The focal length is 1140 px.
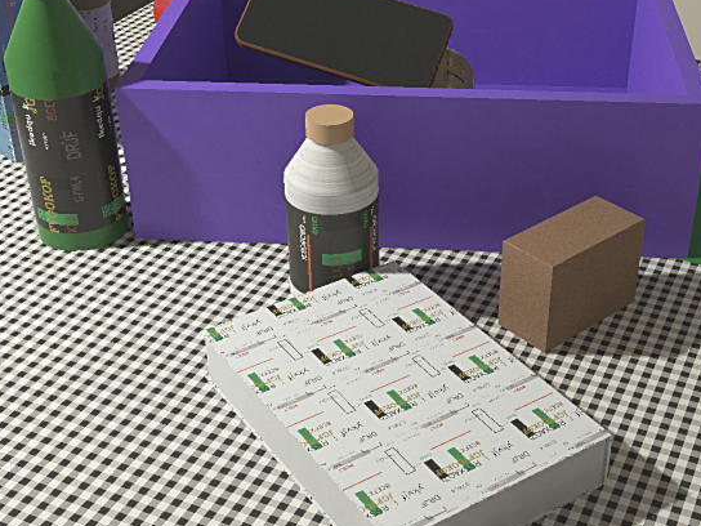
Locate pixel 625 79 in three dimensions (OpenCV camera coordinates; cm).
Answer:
(25.2, -16.8, 104.2)

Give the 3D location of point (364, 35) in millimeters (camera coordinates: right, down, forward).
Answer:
(11, -177, 892)

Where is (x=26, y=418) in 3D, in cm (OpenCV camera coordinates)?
(-19.1, 9.2, 67.9)

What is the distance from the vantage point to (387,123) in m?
0.775

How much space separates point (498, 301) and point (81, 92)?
1.031 feet

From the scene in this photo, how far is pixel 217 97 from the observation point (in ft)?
2.550

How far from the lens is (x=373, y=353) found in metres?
0.666

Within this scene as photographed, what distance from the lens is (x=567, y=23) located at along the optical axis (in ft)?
3.345

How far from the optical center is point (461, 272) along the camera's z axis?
0.801 m

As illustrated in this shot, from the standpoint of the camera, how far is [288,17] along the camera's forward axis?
0.899 m

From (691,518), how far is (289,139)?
36.6 centimetres

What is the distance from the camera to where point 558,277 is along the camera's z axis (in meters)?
0.693

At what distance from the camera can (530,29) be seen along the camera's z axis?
1.026 meters

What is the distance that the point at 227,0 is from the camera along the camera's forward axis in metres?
1.041
